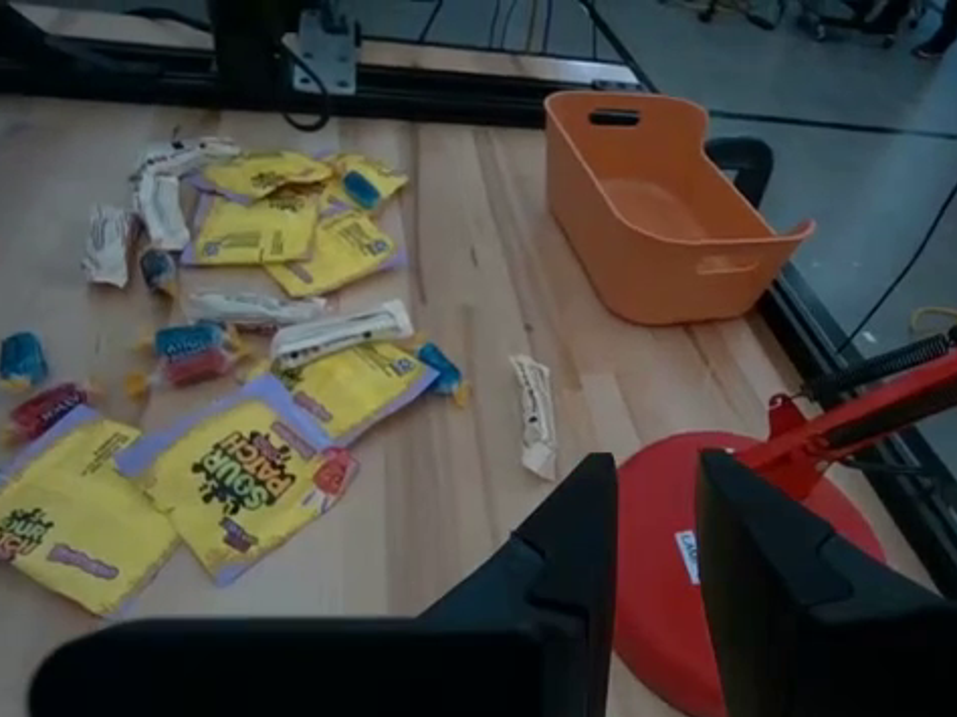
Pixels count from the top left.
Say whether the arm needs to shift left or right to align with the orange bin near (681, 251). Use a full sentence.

Compared with the jaws, the orange bin near (681, 251) is off to the right.

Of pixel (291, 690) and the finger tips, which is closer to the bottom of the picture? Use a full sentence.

Pixel (291, 690) is closer to the bottom edge than the finger tips.

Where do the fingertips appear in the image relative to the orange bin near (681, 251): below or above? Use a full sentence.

The fingertips appear below the orange bin near (681, 251) in the image.

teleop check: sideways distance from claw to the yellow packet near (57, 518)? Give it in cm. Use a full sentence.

For the fingers to line up with the yellow packet near (57, 518), the hand should shift 22.4cm left.

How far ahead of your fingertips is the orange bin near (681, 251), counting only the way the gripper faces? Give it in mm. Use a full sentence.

Depth-wise, along the approach, the orange bin near (681, 251) lies in front of the fingers by 296mm.

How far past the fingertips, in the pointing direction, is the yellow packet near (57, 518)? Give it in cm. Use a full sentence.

In the pointing direction, the distance still to close between the jaws and the yellow packet near (57, 518) is 13.1cm.

